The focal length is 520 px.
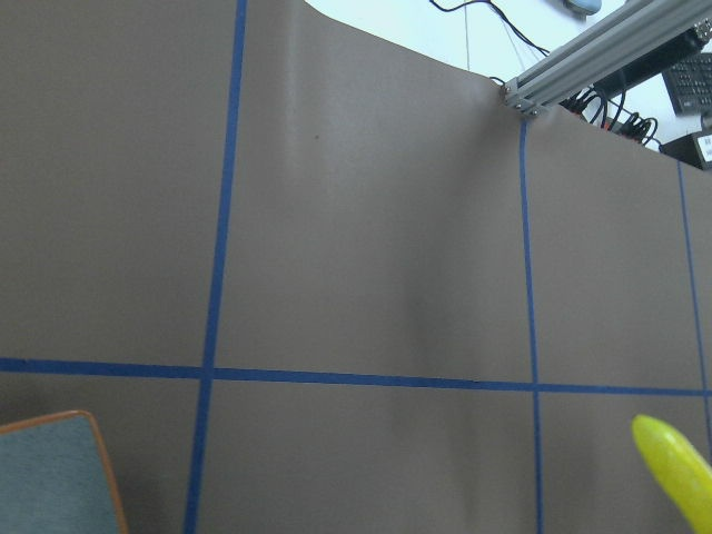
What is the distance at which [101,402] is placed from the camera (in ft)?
1.303

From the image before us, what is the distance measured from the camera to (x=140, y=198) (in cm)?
44.1

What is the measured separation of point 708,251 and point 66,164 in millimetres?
991

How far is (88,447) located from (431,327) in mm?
351

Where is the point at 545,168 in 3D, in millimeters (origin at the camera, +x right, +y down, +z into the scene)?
(265, -141, 723)

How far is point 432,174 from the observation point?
2.015 feet

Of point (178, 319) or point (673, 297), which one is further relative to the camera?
point (673, 297)

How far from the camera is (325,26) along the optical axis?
1.890 feet

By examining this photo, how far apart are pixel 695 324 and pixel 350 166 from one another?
66.4cm

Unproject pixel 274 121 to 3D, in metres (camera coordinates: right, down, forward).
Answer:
(-0.082, -0.149, 0.521)

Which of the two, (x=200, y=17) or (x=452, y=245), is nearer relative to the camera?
(x=200, y=17)

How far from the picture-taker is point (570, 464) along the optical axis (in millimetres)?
638

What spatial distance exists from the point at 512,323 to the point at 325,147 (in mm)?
310

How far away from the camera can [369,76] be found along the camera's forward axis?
595mm

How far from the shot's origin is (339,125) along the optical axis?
561 mm

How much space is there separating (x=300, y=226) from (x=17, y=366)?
26.3 cm

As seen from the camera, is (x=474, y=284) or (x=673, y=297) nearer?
(x=474, y=284)

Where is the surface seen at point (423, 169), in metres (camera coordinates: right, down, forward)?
(0.079, -0.117, 0.609)

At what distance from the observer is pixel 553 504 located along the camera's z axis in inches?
24.06

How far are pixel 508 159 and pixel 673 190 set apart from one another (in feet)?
1.309

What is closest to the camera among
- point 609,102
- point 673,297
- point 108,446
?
point 108,446

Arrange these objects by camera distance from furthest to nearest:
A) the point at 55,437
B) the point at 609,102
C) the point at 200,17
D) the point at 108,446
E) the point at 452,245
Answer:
the point at 609,102
the point at 452,245
the point at 200,17
the point at 108,446
the point at 55,437

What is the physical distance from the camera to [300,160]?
1.731 ft
